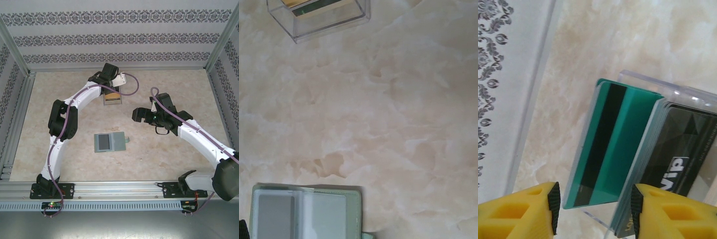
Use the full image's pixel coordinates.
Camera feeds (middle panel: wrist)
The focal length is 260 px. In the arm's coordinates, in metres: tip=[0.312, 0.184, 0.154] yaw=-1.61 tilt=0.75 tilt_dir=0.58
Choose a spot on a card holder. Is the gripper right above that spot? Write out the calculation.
Card holder: pixel (304, 237)
Spot straight below the gripper: (454, 197)
Offset right in the image: about -0.159 m
Offset up in the image: about -0.048 m
Image right, in the arm's axes = (cos(yaw), sin(yaw)) = (cos(-1.61), sin(-1.61)) = (-0.039, -0.999)
Image up, in the arm's axes = (-sin(yaw), cos(yaw)) = (0.999, -0.039)
Move = offset right * image right + offset up * image up = -0.159 * (-0.039, -0.999) + (-0.048) * (0.999, -0.039) = (-0.042, 0.161) m
Target = tip + move = (0.312, 0.184) + (-0.042, 0.161) = (0.270, 0.345) m
Length of the move = sqrt((-0.042)^2 + 0.161^2) = 0.166 m
Lined up (within 0.02 m)? 0.166 >= 0.02, so no
